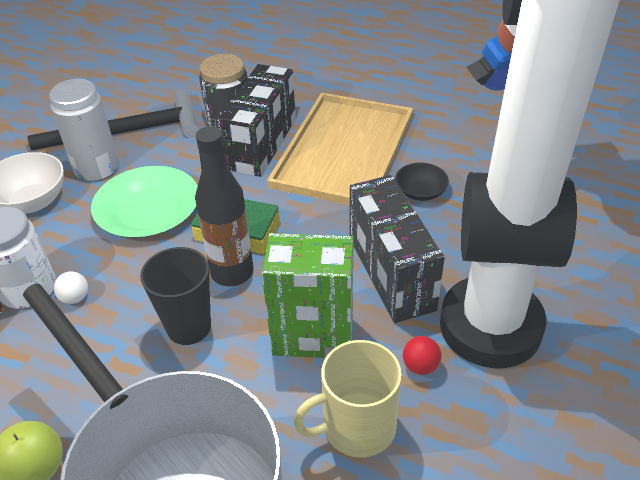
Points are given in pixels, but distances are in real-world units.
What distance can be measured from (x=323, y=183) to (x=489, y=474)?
513mm

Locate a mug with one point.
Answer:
(356, 384)

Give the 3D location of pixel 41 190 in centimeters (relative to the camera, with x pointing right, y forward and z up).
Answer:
(-43.6, 109.8, 7.7)

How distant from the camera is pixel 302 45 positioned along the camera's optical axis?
140.1 centimetres

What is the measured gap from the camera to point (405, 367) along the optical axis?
849 mm

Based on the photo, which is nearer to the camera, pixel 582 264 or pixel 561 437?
pixel 561 437

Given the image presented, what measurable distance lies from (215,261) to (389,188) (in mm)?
248

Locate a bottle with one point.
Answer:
[222, 213]

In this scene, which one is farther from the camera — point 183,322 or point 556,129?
point 183,322

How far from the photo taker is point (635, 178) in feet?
3.559

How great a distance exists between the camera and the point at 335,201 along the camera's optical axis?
3.491 ft

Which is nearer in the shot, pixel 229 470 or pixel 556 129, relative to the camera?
pixel 556 129

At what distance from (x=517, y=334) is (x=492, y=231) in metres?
0.184

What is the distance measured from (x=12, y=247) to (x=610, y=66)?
1.079 metres

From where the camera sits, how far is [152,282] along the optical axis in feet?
2.798

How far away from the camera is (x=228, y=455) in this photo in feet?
2.524

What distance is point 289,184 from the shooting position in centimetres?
107.4

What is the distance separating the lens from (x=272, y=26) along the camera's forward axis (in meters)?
1.459

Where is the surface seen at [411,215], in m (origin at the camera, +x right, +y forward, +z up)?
(0.116, 0.889, 0.031)
